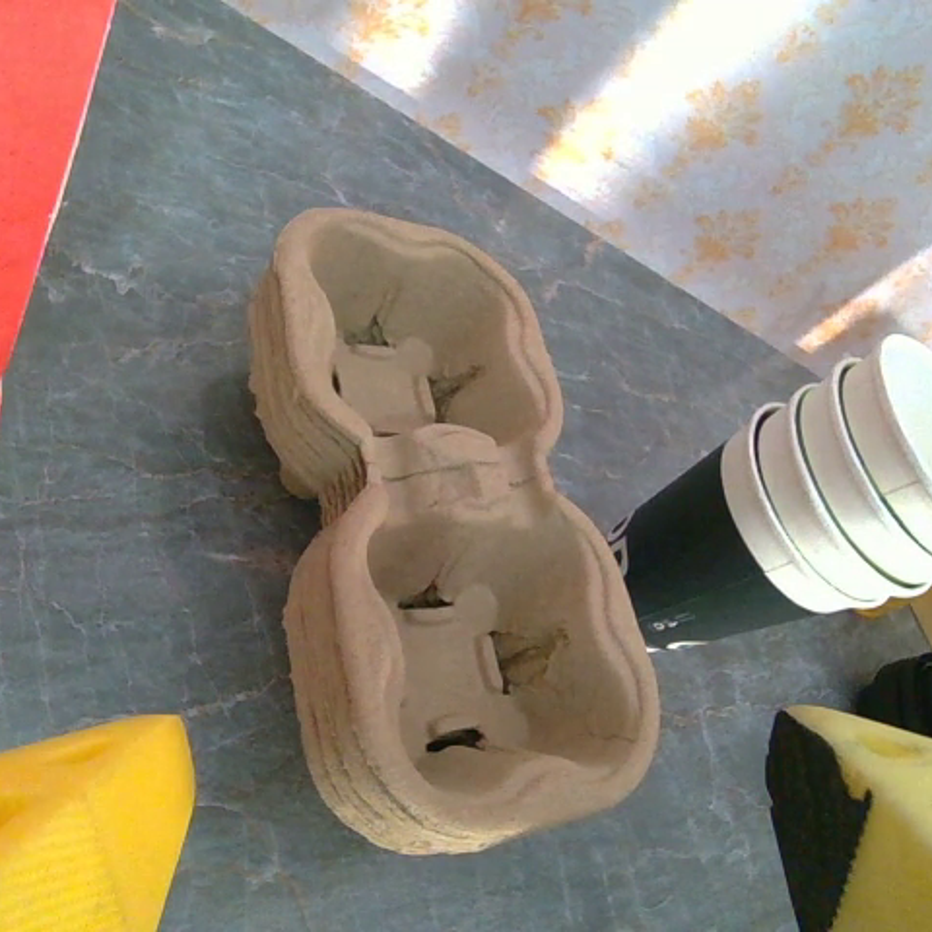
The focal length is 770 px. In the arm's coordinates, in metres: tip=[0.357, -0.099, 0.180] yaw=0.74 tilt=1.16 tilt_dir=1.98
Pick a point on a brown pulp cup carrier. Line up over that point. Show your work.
Brown pulp cup carrier: at (472, 670)
Spot straight below the gripper: (123, 878)
Error right in the picture: about 0.089 m
Error up in the picture: about 0.065 m
Picture right, in the arm's axes = (cos(yaw), sin(yaw)) = (cos(0.74), sin(0.74)) = (0.738, 0.674)
Picture up, in the arm's axes = (-sin(yaw), cos(yaw)) = (-0.674, 0.738)
Move = error right * picture right + error up * picture up = 0.089 * (0.738, 0.674) + 0.065 * (-0.674, 0.738) = (0.022, 0.108) m
New position = tip + move = (0.357, -0.099) + (0.022, 0.108) = (0.379, 0.009) m
Length of the move = sqrt(0.022^2 + 0.108^2) = 0.110 m
Lined up before the move (within 0.02 m)? 0.110 >= 0.02, so no
